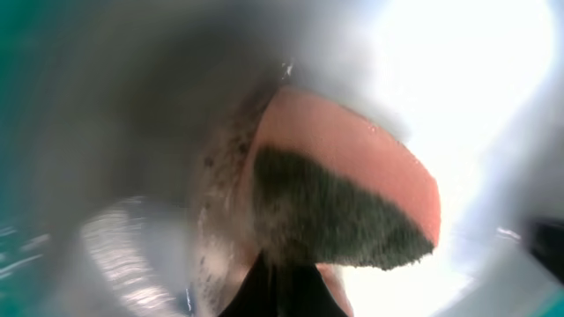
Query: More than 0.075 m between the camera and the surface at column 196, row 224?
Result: yes
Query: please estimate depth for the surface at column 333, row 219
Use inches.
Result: around 3.5 in
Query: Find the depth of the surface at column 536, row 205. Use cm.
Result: around 12.2 cm
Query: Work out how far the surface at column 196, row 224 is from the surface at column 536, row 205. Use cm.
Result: around 14.0 cm
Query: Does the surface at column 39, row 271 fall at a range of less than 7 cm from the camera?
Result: no
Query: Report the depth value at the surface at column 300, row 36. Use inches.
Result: around 3.0 in
